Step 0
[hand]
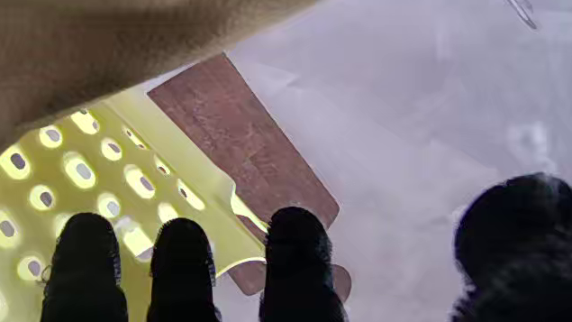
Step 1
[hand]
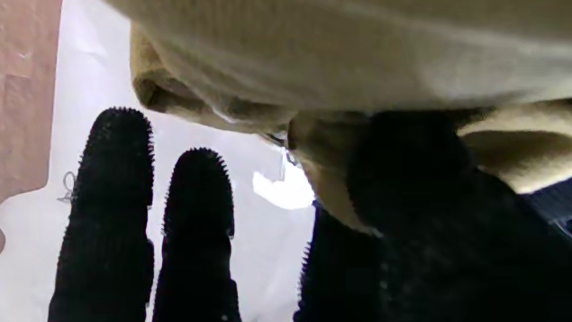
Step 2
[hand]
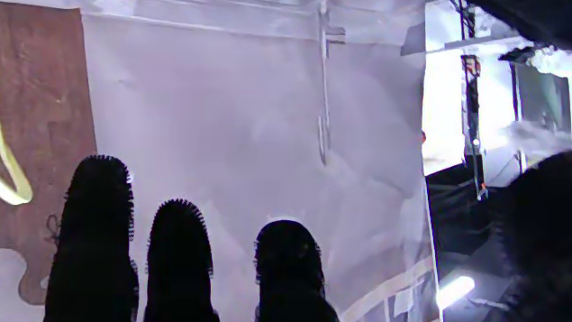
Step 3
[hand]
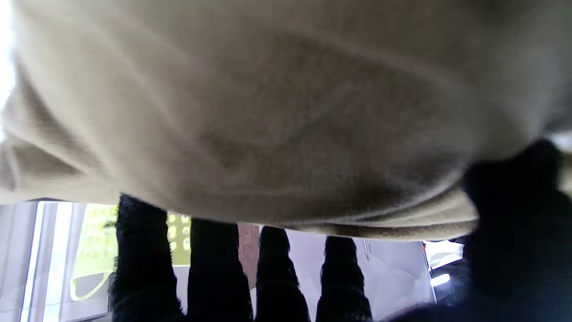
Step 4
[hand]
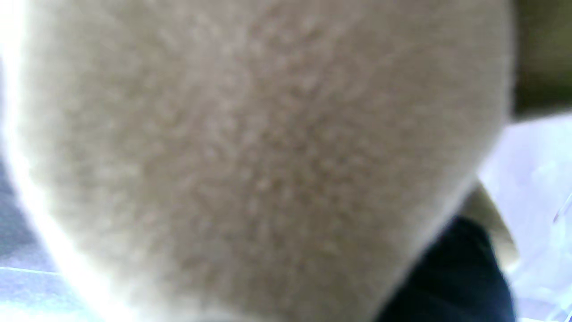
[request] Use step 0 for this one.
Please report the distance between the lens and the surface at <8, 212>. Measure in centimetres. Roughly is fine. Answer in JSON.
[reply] {"answer_cm": 17}
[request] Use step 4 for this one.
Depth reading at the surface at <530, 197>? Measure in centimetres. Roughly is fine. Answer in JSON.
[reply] {"answer_cm": 48}
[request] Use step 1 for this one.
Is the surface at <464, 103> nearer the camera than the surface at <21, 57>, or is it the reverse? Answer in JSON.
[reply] {"answer": "surface at <464, 103>"}
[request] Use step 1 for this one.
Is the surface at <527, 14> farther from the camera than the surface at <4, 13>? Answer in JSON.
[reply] {"answer": false}
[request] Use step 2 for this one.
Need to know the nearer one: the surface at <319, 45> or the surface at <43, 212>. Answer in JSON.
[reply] {"answer": "surface at <43, 212>"}
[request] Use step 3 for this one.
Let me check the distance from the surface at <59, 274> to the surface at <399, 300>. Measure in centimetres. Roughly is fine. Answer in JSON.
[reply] {"answer_cm": 110}
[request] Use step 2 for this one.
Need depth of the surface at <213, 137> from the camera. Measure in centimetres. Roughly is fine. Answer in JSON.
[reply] {"answer_cm": 69}
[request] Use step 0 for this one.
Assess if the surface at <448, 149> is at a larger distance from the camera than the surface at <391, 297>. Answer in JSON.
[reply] {"answer": true}
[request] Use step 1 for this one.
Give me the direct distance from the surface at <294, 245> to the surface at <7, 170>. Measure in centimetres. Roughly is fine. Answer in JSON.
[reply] {"answer_cm": 60}
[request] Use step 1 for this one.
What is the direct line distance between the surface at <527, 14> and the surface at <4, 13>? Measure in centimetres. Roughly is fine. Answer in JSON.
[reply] {"answer_cm": 48}
